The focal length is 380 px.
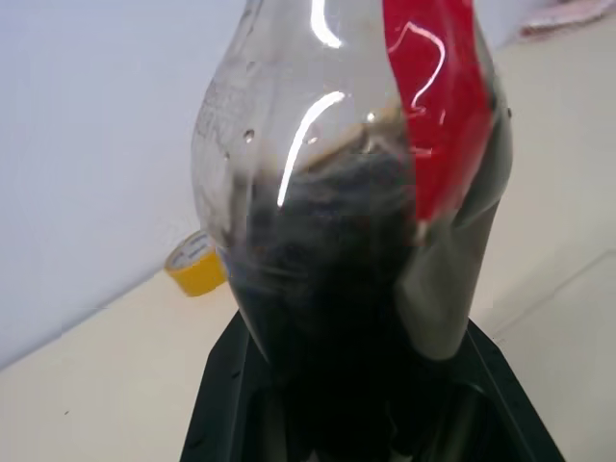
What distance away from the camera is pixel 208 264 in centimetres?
43.9

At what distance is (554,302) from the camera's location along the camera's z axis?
0.733ft

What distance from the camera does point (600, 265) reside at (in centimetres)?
22.9

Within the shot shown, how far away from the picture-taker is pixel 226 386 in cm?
6.2

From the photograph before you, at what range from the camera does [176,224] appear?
22.24 inches

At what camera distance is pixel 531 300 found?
231 millimetres

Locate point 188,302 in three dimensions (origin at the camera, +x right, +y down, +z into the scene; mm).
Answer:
(-143, 84, 452)

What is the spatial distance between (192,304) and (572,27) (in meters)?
0.686

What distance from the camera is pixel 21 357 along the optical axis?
56.4 cm

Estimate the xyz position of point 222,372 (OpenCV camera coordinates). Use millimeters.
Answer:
(-15, 24, 65)

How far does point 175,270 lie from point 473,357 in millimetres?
427

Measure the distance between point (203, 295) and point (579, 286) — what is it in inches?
14.32

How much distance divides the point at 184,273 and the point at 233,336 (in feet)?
1.294

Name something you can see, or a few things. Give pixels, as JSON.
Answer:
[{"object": "bottle", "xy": [357, 241]}, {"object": "dark drink", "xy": [327, 299]}]

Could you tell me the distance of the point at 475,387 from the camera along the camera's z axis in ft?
0.211
